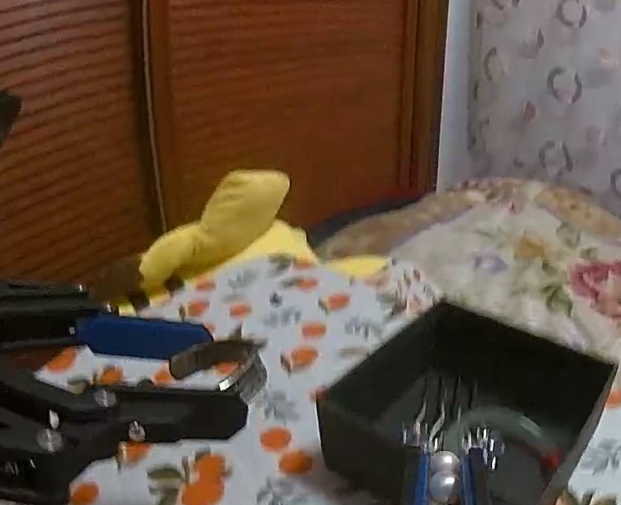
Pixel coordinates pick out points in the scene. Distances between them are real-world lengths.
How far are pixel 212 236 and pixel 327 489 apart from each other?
18.07 inches

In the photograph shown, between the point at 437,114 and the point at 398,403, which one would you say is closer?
the point at 398,403

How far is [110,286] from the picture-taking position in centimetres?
62.3

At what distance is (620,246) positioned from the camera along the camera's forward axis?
1132 mm

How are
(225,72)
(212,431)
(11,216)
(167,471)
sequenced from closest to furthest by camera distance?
(212,431) < (167,471) < (11,216) < (225,72)

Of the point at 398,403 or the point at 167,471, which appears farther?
the point at 398,403

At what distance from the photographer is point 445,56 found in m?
2.136

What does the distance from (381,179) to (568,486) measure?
115.4 centimetres

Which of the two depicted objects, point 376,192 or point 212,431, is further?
point 376,192

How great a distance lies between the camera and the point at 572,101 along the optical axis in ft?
6.083

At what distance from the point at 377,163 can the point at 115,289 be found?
0.859m

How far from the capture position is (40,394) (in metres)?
0.131

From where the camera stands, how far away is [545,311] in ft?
2.914

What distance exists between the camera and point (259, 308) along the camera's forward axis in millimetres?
457

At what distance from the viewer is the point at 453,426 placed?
0.275 m

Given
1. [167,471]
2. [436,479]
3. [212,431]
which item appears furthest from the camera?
[167,471]

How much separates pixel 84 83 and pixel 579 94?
179.3cm

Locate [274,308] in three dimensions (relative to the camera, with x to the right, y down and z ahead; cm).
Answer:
(-3.2, 4.8, 45.5)

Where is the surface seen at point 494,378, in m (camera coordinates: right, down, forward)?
(0.120, 0.082, 0.320)

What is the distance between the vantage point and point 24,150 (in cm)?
75.9

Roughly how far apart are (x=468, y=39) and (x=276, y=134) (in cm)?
146.8

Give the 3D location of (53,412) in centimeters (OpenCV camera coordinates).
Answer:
(-7.6, 4.0, 13.0)

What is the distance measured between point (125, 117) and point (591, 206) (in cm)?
117.9
